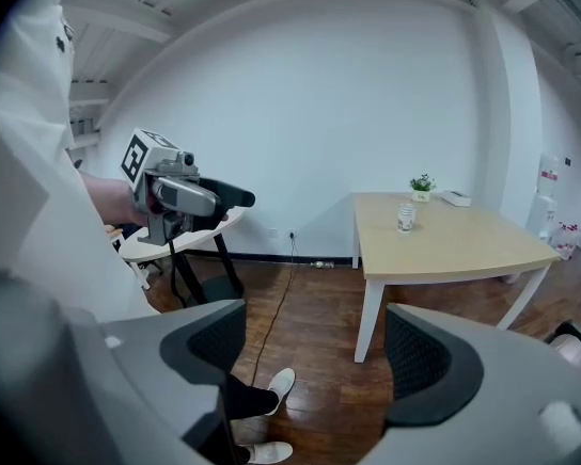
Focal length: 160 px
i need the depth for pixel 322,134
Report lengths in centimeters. It's roughly 113.2 cm from the lens.
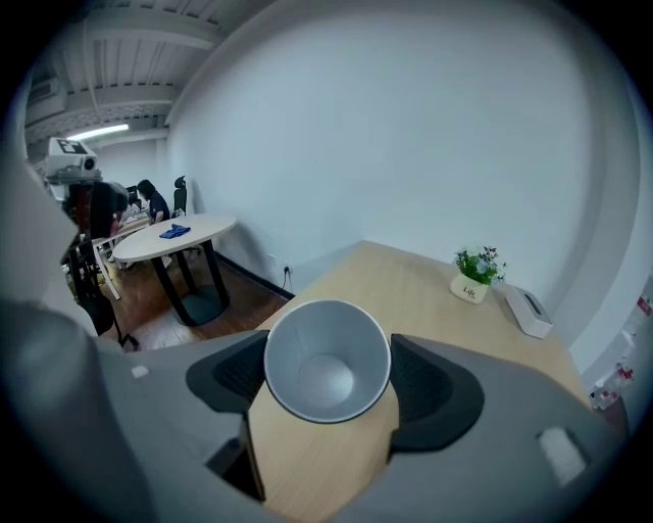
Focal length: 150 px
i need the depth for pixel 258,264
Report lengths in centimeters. It's roughly 144.4 cm from the lens.
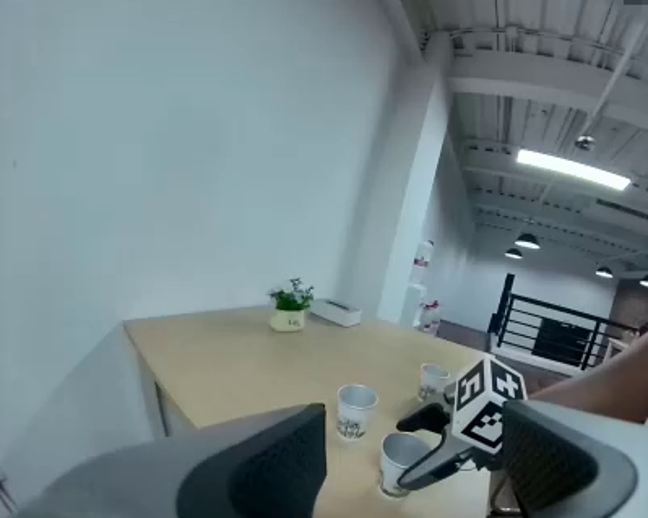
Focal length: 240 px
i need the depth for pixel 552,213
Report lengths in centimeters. It's roughly 331.5 cm from the lens.
